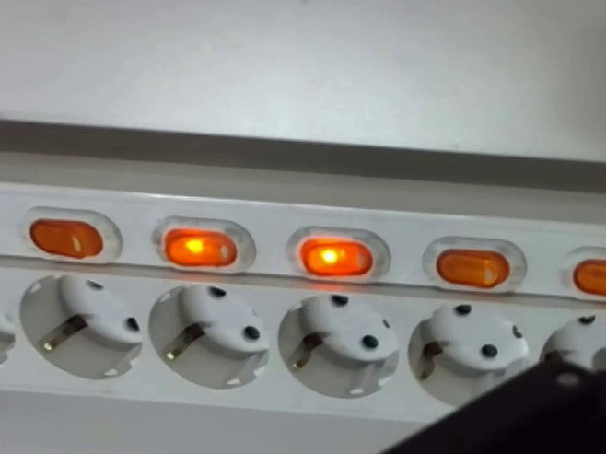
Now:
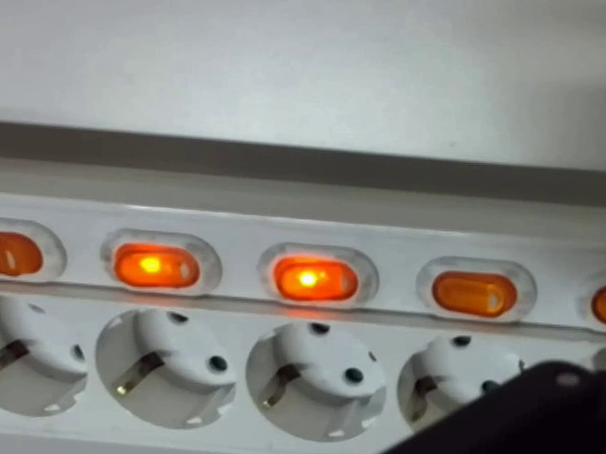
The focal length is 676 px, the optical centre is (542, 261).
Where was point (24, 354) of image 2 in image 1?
[83, 326]
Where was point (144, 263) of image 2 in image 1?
[189, 245]
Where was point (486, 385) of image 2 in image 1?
[485, 349]
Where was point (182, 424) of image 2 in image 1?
[223, 385]
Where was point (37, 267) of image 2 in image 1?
[98, 250]
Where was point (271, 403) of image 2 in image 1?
[299, 366]
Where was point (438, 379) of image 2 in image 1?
[444, 344]
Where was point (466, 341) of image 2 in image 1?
[467, 309]
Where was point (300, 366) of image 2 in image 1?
[323, 334]
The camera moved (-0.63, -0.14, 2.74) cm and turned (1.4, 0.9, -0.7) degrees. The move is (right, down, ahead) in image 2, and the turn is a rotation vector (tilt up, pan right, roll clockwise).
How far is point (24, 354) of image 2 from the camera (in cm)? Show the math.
Same point in image 1: (83, 326)
Lens distortion: small
Without the rotation = (83, 326) rotated by (-1.4, -0.9, 0.7) degrees = (65, 338)
Shift in x = 65 - 24 = 41 px
Pixels from centre = 65 - 542 = -477 px
Depth = (focal length * move right - pixels from centre * move ahead) / shift = (676 * (-0.63) - (-477) * 2.74) / 41 = (-425.88 - (-1306.98)) / 41 = 881.1 / 41 = 21.5 cm
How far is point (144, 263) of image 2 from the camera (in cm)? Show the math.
Same point in image 1: (189, 245)
Lens distortion: small
Without the rotation = (189, 245) rotated by (-1.4, -0.9, 0.7) degrees = (176, 257)
Shift in x = 176 - 144 = 32 px
Pixels from centre = 176 - 542 = -366 px
Depth = (focal length * move right - pixels from centre * move ahead) / shift = (676 * (-0.63) - (-366) * 2.74) / 32 = (-425.88 - (-1002.84)) / 32 = 576.96 / 32 = 18.0 cm
